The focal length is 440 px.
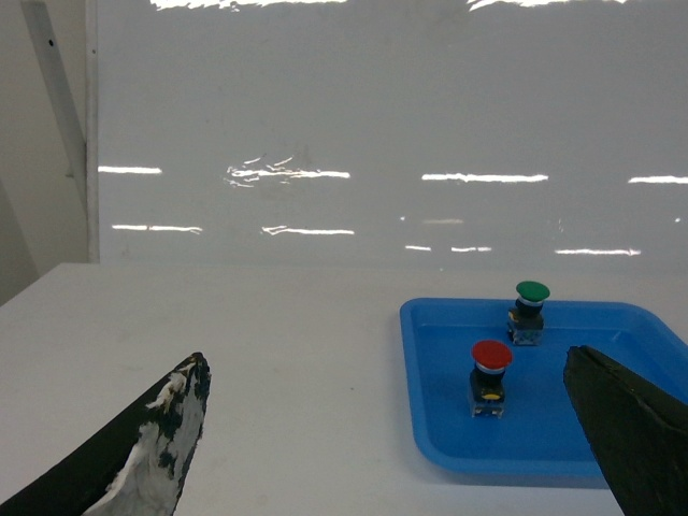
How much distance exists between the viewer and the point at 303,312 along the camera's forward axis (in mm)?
612

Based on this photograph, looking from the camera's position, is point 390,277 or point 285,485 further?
point 390,277

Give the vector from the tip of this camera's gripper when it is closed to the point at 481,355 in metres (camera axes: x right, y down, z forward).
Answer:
(0.114, 0.059, 0.306)

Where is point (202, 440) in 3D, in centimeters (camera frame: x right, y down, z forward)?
(-14.4, 16.7, 42.0)

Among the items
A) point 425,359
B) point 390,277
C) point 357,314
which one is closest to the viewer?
point 425,359

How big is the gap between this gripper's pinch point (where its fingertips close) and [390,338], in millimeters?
461

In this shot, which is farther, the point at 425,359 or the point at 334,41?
the point at 334,41

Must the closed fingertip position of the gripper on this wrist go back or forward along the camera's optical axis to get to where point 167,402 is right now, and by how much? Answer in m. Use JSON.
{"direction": "back", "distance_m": 0.022}

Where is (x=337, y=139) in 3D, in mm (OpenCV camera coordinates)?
(-22, -212, 706)

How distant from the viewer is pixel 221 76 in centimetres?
69.9

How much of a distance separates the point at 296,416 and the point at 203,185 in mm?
449

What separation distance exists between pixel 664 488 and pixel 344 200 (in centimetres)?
66.7

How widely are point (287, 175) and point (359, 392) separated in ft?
1.308

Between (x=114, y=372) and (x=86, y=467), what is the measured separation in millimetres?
508

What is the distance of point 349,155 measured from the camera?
709mm

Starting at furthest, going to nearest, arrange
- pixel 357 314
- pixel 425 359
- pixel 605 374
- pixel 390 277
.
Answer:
pixel 390 277, pixel 357 314, pixel 425 359, pixel 605 374

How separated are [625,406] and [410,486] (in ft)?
1.094

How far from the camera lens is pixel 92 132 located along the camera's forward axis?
721 mm

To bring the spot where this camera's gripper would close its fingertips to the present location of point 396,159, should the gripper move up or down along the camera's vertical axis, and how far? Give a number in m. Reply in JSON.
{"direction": "up", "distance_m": 0.201}

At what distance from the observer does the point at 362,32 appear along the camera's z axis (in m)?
0.675

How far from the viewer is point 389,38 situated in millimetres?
674

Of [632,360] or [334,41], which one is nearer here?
[632,360]

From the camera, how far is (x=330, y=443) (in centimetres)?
41.4

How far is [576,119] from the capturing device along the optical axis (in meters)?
0.683

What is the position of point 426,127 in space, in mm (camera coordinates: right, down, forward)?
(122, -228, 695)

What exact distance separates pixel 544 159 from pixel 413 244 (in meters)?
0.251

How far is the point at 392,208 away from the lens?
71.7 cm
